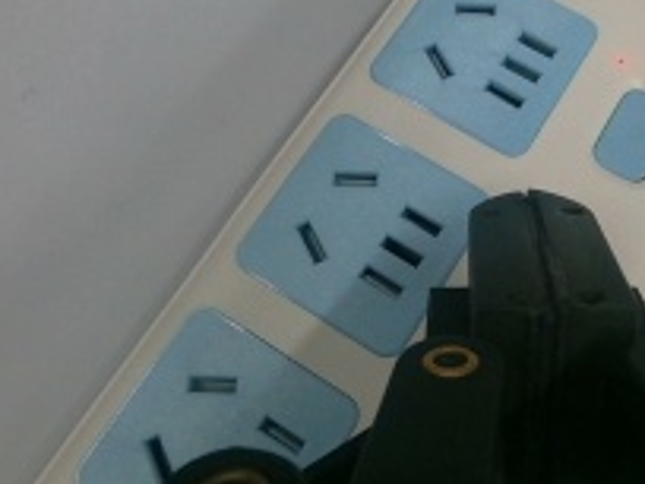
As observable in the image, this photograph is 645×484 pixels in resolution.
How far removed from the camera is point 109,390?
0.123 meters

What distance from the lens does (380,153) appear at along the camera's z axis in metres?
0.125

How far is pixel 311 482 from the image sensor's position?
65 millimetres

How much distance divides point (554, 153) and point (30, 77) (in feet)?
0.416

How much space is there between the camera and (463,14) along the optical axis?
131mm

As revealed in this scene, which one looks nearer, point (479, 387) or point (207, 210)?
point (479, 387)

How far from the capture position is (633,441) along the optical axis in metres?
0.066

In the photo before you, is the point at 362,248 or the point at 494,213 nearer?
the point at 494,213

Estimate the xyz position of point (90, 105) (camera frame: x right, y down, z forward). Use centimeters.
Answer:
(-5.3, -3.2, 17.3)

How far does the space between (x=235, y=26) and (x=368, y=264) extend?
0.272 ft

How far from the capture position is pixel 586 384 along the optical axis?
0.245 ft

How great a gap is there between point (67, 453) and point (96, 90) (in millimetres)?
89

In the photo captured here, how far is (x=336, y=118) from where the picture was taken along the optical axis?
5.06 inches

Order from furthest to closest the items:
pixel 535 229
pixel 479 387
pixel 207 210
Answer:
pixel 207 210, pixel 535 229, pixel 479 387

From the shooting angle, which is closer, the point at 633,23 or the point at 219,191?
the point at 633,23

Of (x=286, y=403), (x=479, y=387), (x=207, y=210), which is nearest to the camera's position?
(x=479, y=387)

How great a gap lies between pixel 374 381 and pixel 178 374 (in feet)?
0.106

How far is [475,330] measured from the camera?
0.078 meters

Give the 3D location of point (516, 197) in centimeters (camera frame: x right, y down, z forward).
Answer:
(3.4, -0.8, 11.6)

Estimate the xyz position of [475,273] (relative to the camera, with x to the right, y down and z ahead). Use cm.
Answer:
(1.9, 0.4, 8.2)

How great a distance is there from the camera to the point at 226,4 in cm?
17.5

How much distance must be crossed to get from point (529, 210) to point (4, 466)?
0.119m

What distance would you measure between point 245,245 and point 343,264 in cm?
1.8
